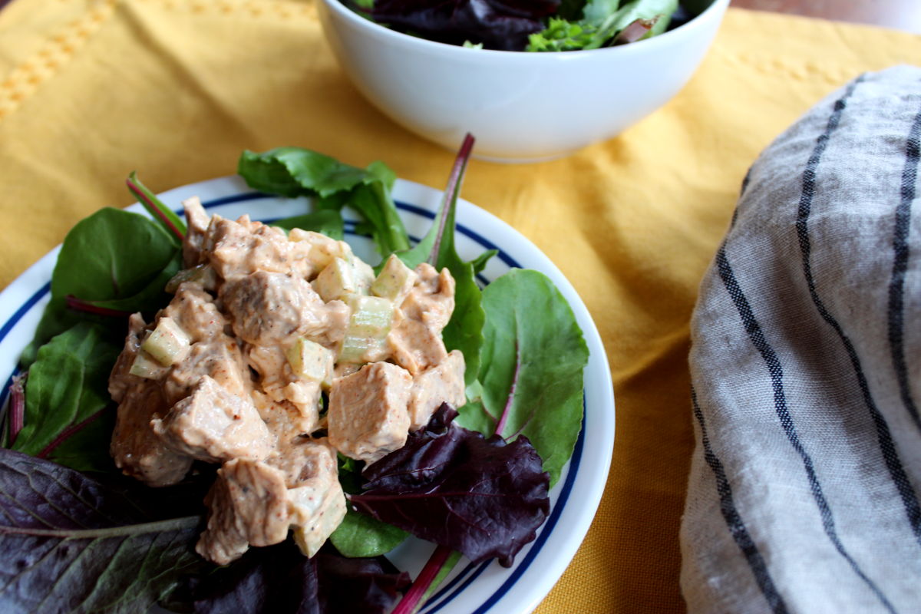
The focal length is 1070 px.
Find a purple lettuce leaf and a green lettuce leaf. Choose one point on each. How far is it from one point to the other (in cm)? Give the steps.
Purple lettuce leaf: at (460, 490), depth ≈ 30.0 cm
Green lettuce leaf: at (530, 368), depth ≈ 33.5 cm
Difference across the image ≈ 3.9 cm
Depth difference = 33.5 − 30.0 = 3.5 cm
Total distance = √(difference across the image² + depth difference²) = √(3.9² + 3.5²) = 5.2 cm
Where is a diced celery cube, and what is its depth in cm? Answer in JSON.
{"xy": [367, 329], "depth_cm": 31.3}
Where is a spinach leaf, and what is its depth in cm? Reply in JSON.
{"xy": [460, 269], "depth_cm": 35.2}
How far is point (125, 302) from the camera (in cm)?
34.1
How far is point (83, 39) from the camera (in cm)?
47.9
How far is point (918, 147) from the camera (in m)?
0.313
